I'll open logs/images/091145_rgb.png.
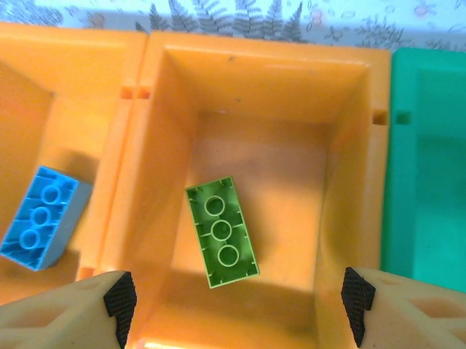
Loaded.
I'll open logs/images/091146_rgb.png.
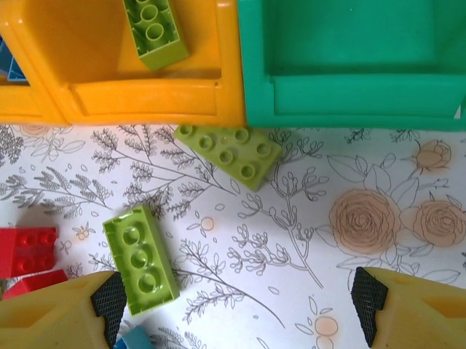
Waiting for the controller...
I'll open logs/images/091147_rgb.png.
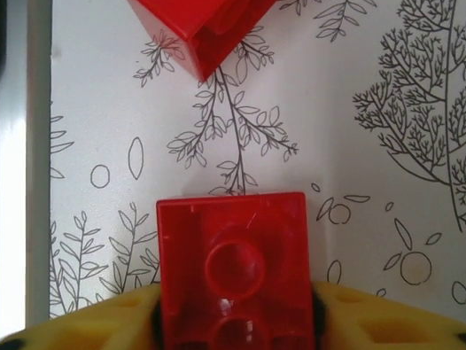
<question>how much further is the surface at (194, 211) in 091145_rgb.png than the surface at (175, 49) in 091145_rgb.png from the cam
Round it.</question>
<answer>around 4 cm</answer>
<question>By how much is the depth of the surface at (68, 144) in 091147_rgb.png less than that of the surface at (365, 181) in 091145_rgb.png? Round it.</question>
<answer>3 cm</answer>
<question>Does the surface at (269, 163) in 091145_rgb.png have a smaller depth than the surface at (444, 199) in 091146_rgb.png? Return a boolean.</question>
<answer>false</answer>
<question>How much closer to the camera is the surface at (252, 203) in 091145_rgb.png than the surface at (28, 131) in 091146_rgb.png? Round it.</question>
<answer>3 cm</answer>
